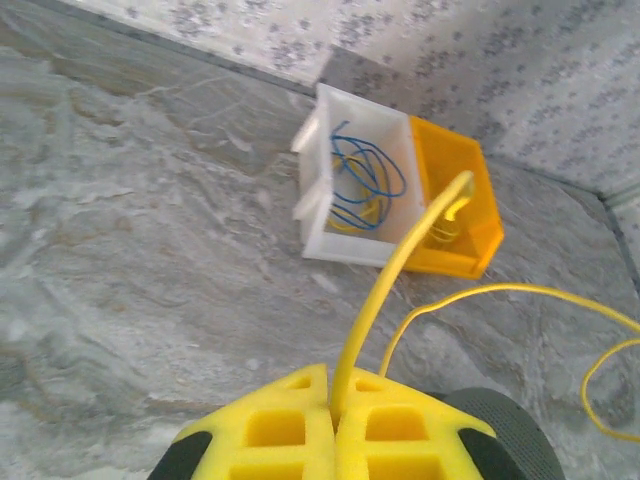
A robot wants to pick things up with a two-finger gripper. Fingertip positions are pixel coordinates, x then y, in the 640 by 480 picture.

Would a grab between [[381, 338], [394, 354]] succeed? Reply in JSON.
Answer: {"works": true}

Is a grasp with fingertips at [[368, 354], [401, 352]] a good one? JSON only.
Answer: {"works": true}

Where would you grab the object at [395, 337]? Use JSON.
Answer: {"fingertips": [[389, 321], [404, 339]]}

